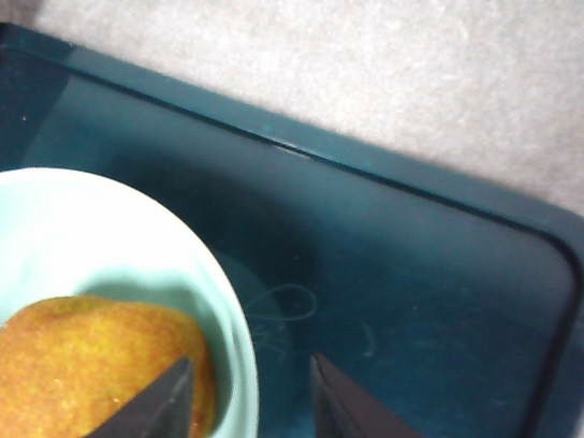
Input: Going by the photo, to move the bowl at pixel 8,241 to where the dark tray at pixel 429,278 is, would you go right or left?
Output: right
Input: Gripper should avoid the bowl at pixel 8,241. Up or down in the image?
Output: down
